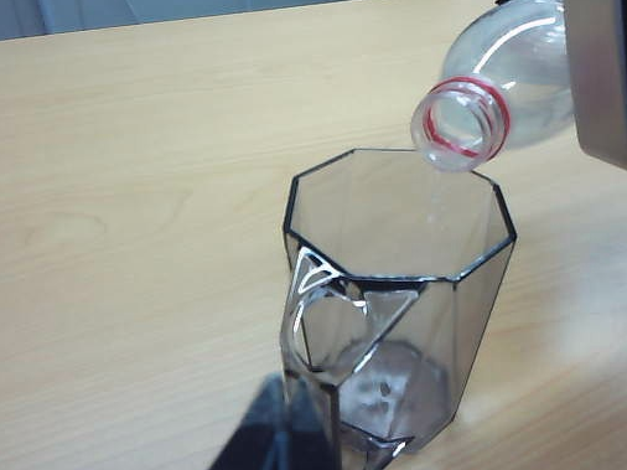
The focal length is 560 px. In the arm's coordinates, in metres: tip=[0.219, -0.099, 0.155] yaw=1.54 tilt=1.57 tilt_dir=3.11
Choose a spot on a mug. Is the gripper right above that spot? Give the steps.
Mug: at (400, 285)
Spot straight below the gripper: below the image
Offset right in the image ~ 0.025 m
Offset up in the image ~ 0.062 m
Image right, in the arm's axes = (cos(yaw), sin(yaw)) = (cos(1.54), sin(1.54)) = (0.031, 1.000)
Image up, in the arm's axes = (-sin(yaw), cos(yaw)) = (-1.000, 0.031)
Move = offset right * image right + offset up * image up = 0.025 * (0.031, 1.000) + 0.062 * (-1.000, 0.031) = (-0.061, 0.027) m
New position = tip + move = (0.219, -0.099) + (-0.061, 0.027) = (0.158, -0.072) m
Distance to move = sqrt((-0.061)**2 + 0.027**2) = 0.067 m
Lined up (within 0.02 m)? 0.067 >= 0.02, so no
